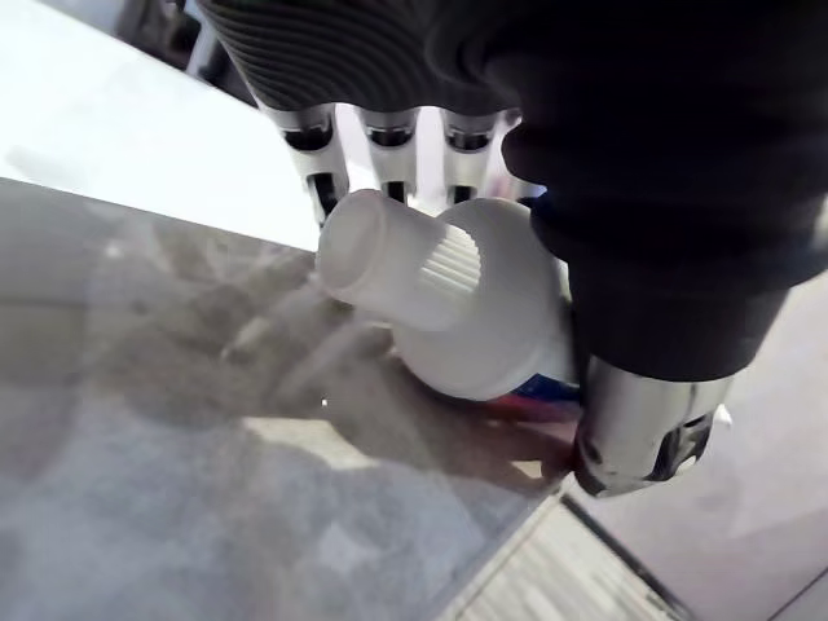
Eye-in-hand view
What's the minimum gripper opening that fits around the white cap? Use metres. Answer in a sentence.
A gripper closing on the white cap needs an opening of about 0.020 m.

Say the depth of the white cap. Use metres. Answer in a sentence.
In this image, the depth of the white cap is roughly 0.071 m.

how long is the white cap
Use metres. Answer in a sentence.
At full length, the white cap measures close to 0.032 m.

